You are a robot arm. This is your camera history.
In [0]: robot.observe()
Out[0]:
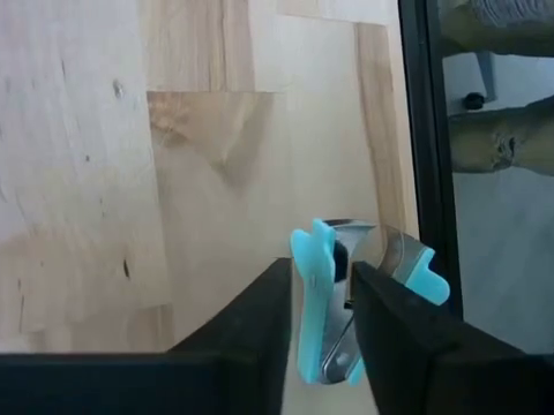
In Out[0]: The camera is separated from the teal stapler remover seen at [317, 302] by 5 inches.
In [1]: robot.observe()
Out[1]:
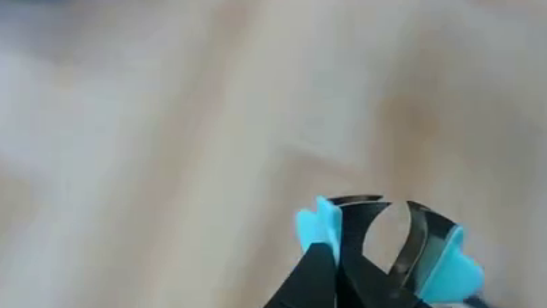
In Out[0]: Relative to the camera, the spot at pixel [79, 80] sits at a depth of 4 inches.
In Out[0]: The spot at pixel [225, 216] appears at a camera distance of 5 inches.
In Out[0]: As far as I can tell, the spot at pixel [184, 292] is 4 inches from the camera.
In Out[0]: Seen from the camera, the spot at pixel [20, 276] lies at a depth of 4 inches.
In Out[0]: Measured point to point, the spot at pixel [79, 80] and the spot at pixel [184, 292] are 3 inches apart.
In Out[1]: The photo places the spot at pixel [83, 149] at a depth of 10 inches.
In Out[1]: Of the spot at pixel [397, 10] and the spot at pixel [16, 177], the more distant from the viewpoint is the spot at pixel [397, 10].
